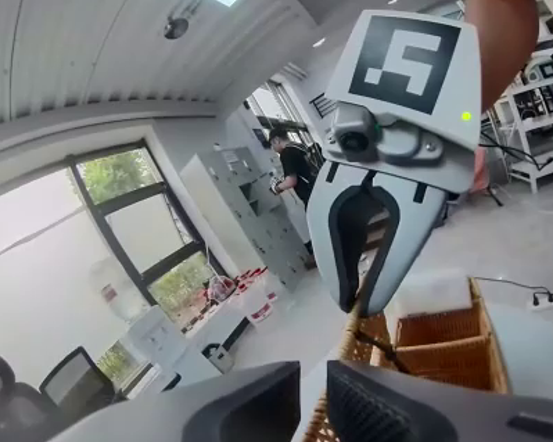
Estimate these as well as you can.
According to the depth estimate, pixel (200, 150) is 3.03 meters from the camera.
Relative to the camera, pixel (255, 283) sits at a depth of 2.09 meters.
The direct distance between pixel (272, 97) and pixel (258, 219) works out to 5.07 meters.
